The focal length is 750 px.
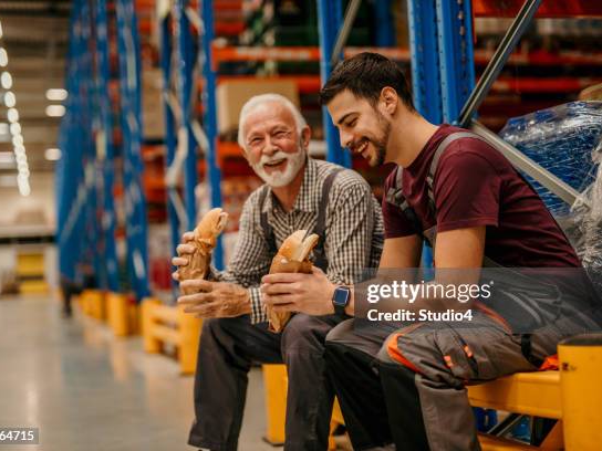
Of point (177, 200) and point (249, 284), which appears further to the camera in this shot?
point (177, 200)

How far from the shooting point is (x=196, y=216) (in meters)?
6.44

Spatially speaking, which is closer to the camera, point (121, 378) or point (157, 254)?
point (121, 378)

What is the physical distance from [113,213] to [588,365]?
1054cm

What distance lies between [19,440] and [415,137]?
2.51 metres

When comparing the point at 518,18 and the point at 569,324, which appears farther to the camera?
the point at 518,18

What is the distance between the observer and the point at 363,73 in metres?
2.12

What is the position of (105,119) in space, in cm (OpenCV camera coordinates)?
(-296, -160, 1128)

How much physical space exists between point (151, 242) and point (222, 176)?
20.3 feet

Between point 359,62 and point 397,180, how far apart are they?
0.39 meters

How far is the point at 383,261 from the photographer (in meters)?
2.39

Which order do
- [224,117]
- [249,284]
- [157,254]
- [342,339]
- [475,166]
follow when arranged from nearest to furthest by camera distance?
[475,166] → [342,339] → [249,284] → [224,117] → [157,254]

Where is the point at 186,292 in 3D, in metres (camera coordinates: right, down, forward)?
(-0.40, 0.24, 2.62)

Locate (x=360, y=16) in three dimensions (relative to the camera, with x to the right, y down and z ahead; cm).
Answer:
(54, -192, 684)

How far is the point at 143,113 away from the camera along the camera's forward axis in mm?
8801

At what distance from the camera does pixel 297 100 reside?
18.8ft

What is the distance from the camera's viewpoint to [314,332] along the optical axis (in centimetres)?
237

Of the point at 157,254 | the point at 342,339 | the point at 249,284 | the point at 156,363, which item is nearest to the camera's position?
the point at 342,339

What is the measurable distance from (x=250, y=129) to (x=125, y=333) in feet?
22.9

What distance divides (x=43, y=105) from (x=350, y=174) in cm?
2648

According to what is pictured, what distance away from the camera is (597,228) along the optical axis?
2297mm

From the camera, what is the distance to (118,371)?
19.7ft

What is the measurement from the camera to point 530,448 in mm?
2046
